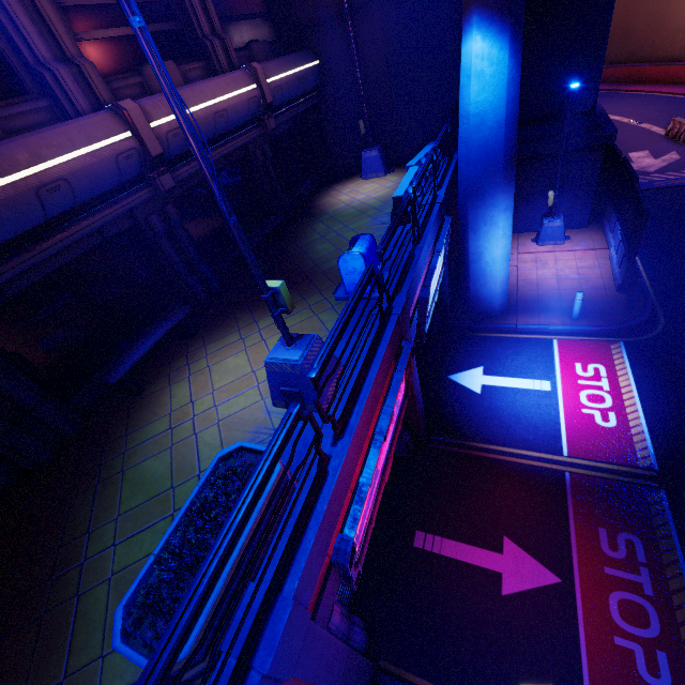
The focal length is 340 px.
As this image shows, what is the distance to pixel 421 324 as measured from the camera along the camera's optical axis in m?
7.89

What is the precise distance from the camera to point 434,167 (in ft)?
33.1

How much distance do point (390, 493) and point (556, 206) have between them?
44.5 feet

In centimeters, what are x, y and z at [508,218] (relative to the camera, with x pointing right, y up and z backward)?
(502, 373, -1033)

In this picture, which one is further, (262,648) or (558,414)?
(558,414)

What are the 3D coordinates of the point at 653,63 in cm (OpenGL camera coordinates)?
(2553, 2290, -2812)

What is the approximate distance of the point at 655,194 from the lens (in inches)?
641

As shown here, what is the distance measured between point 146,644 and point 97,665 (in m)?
1.35

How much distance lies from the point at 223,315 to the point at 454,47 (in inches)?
538

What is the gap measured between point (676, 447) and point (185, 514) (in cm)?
1053

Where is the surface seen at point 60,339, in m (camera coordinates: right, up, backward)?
(-5.87, 0.06, -7.13)

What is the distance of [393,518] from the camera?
28.0 ft

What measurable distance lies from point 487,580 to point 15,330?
34.7 feet

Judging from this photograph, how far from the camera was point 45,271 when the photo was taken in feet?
22.1

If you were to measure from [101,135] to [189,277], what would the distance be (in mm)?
3620

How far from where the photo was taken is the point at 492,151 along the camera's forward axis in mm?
9477

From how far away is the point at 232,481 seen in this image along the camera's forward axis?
430 cm

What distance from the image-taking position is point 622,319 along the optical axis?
11031 millimetres

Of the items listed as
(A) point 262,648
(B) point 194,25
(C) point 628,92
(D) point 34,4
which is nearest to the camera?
(A) point 262,648

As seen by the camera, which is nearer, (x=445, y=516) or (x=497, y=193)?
(x=445, y=516)

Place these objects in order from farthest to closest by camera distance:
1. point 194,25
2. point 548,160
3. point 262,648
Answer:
point 548,160 > point 194,25 > point 262,648

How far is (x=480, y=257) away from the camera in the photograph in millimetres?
11234

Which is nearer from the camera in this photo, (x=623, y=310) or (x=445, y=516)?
(x=445, y=516)
